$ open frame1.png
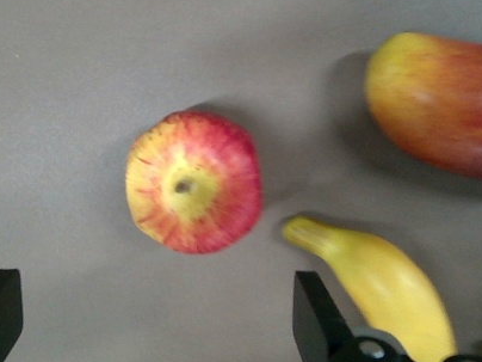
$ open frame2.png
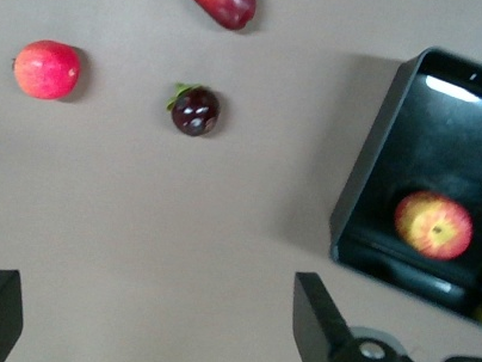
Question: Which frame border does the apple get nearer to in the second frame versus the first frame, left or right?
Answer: Right

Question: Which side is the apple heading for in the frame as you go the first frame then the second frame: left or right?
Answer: Right

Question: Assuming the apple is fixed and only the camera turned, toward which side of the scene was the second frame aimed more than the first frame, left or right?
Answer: Left

